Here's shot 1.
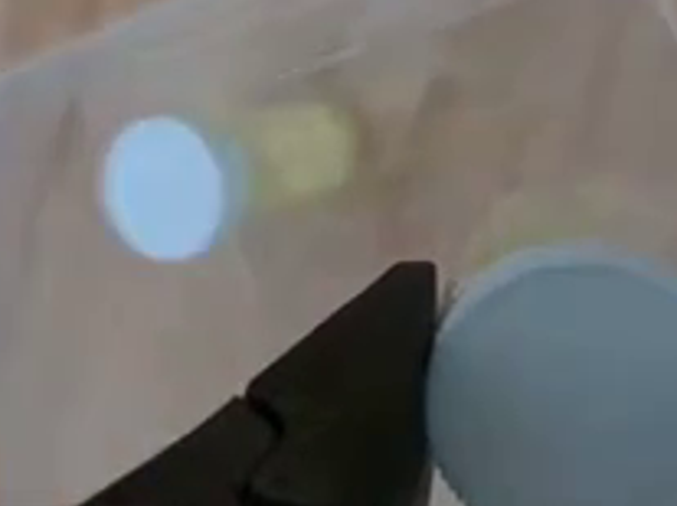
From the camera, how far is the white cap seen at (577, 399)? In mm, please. 90 millimeters
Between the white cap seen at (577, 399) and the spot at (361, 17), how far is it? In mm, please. 158 millimeters
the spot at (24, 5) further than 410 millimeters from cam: nope
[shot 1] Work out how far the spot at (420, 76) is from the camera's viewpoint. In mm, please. 231 millimeters
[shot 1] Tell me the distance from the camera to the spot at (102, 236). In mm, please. 276 millimeters
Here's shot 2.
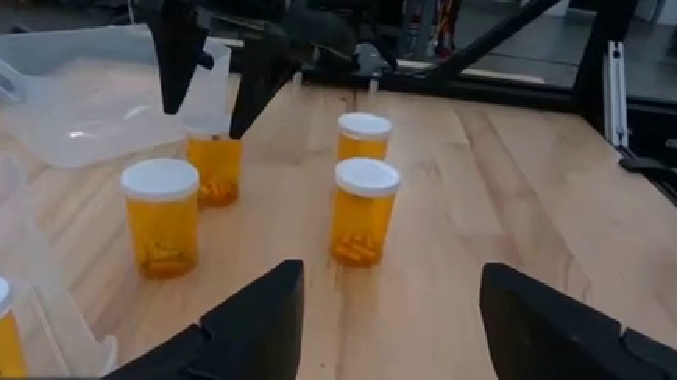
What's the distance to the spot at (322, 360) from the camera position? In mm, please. 278 millimeters
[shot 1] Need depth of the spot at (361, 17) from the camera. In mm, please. 233 millimeters
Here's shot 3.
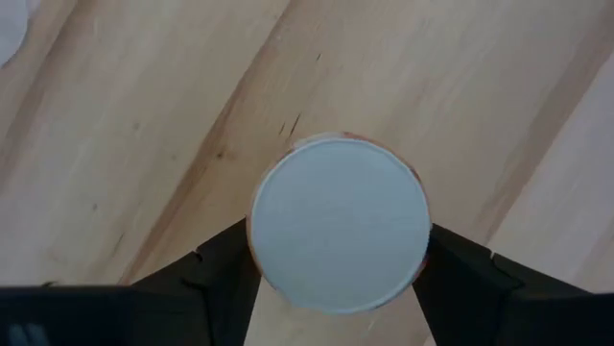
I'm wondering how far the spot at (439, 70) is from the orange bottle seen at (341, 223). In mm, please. 98 millimeters
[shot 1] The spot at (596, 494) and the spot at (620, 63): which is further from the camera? the spot at (620, 63)
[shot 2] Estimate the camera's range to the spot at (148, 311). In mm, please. 298 millimeters
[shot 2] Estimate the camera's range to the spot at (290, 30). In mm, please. 342 millimeters
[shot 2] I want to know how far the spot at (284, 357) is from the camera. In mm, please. 89 millimeters
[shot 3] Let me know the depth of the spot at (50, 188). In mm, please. 133 millimeters
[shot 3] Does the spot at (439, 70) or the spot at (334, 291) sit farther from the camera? the spot at (439, 70)
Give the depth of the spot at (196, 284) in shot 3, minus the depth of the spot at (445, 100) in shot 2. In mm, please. -646 millimeters
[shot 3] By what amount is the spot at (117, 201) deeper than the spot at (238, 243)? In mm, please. 54 millimeters
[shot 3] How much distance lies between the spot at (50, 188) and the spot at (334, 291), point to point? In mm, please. 133 millimeters
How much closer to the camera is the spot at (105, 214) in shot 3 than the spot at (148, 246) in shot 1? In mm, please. 56 millimeters
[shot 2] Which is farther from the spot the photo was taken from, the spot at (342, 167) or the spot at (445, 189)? the spot at (445, 189)
